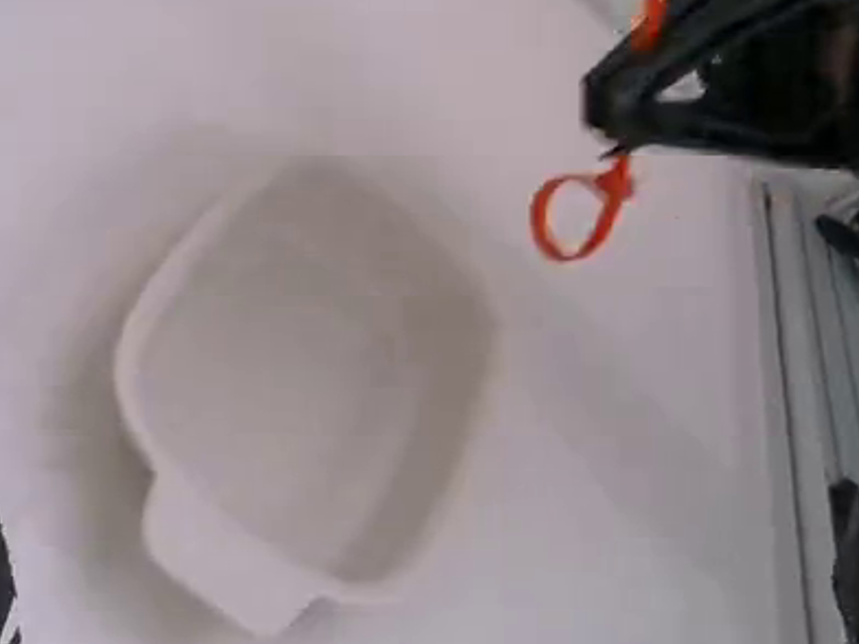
Quick one: depth of the white dish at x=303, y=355?
Answer: approx. 14.8 in
You're trying to reach the white dish. Move left or right?
Answer: left
